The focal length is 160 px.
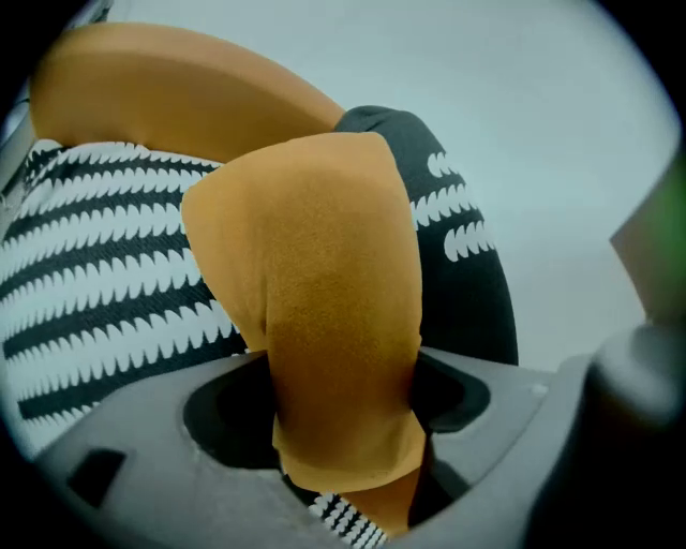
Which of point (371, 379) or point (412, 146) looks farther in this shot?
point (412, 146)

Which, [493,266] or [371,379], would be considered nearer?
[371,379]

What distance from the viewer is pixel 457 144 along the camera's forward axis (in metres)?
0.23

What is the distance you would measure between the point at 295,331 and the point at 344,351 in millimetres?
24

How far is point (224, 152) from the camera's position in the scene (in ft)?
0.69

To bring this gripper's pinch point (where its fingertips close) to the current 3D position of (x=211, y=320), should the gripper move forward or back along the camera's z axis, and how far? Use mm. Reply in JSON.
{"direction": "forward", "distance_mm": 39}

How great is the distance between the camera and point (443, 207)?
0.22 m

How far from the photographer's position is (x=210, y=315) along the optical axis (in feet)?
0.49

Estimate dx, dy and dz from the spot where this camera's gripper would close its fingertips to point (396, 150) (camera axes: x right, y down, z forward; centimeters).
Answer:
(8.2, -26.4, 12.5)

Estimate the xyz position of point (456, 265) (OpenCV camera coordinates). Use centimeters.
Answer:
(16.6, -1.0, 21.2)

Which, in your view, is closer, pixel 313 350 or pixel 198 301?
pixel 313 350

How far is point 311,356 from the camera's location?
0.221ft

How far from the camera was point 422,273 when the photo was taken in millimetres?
231

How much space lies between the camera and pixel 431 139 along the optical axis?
0.746 ft

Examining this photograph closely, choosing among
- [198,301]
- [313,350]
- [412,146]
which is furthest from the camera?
[412,146]

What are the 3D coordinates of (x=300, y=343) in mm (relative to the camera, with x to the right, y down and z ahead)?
(-19, 32, 68)

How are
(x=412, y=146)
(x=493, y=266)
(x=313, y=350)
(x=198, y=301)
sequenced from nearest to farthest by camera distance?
1. (x=313, y=350)
2. (x=198, y=301)
3. (x=493, y=266)
4. (x=412, y=146)

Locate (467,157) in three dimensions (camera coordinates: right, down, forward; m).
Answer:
(0.235, -0.219, 0.224)

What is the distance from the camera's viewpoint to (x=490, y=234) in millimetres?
205

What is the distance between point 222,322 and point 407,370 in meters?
0.19

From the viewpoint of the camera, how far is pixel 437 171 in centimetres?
21.7

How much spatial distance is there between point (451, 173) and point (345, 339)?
301 mm

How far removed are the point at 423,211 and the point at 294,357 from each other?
253mm

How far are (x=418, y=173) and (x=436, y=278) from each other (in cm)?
17.1

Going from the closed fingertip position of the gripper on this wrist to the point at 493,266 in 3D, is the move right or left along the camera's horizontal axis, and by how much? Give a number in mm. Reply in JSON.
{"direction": "right", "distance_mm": 223}

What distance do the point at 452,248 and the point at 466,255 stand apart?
24mm

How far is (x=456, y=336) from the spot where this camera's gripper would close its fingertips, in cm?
19.9
